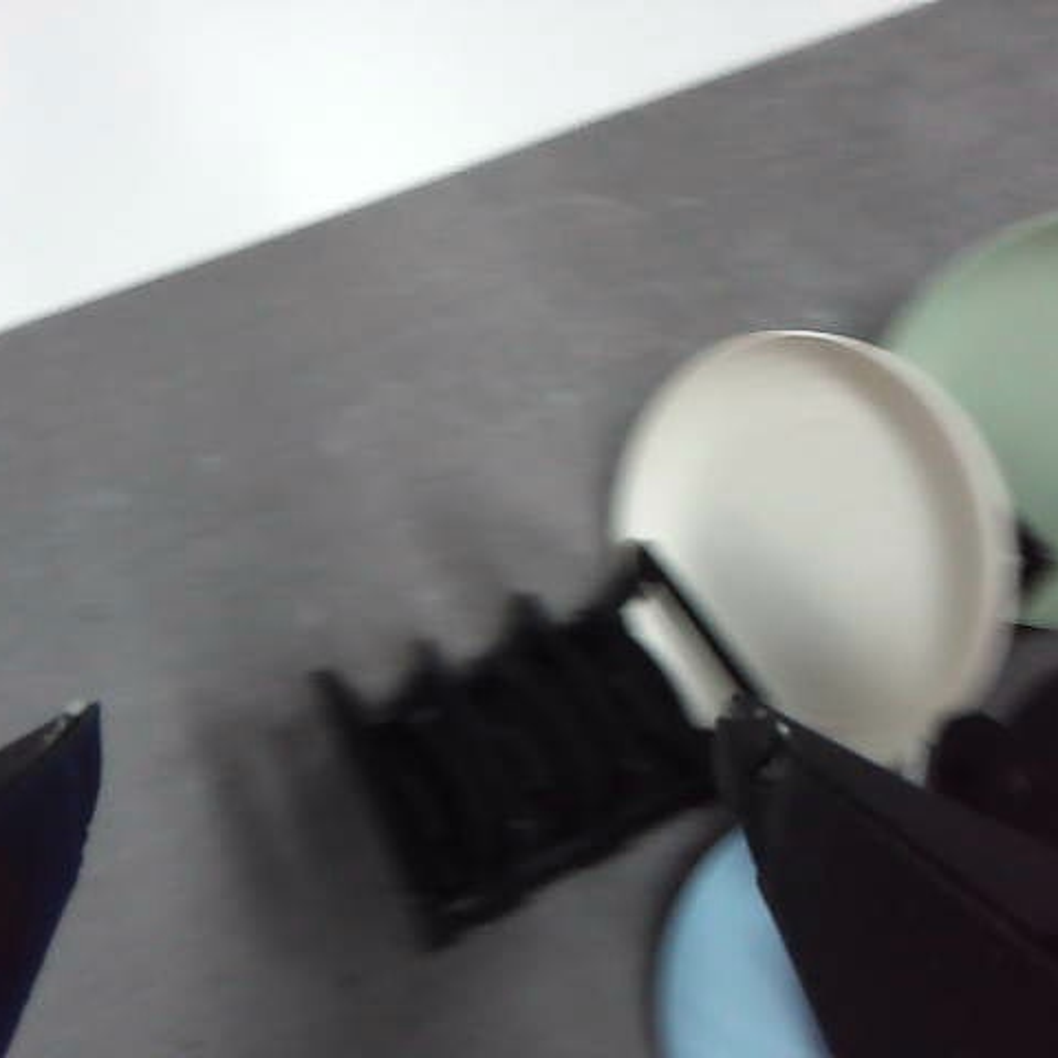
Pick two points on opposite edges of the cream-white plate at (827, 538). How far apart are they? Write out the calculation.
Physical size ≈ 19.3 cm
Opposite edges: (685, 366), (984, 681)
Size in pixels = √((984 - 685)² + (681 - 366)²) = 434 px
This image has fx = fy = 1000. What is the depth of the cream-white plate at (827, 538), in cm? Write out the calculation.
Depth = focal length · physical size / size in pixels = 1000 · 19.3 / 434 = 44.5 cm
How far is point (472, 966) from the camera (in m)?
0.466
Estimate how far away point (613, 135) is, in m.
0.823
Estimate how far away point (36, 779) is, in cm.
11.0
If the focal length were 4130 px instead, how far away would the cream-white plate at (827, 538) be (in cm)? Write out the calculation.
Depth = focal length · physical size / size in pixels = 4130 · 19.3 / 434 = 183.7 cm
